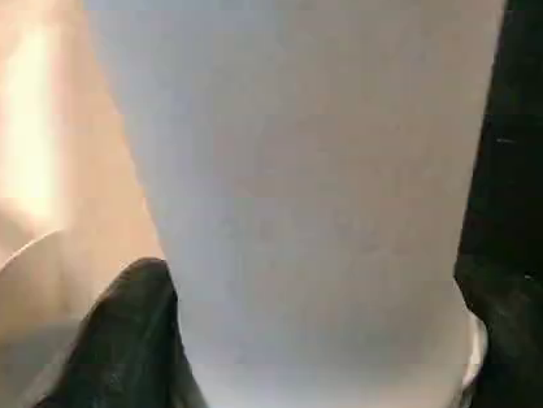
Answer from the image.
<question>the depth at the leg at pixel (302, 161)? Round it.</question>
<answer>5cm.</answer>
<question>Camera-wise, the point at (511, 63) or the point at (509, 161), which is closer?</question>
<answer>The point at (509, 161).</answer>
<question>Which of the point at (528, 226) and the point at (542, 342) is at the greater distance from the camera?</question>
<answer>The point at (528, 226).</answer>
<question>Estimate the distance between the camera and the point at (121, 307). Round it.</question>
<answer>8cm.</answer>
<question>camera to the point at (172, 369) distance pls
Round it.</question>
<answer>8cm.</answer>
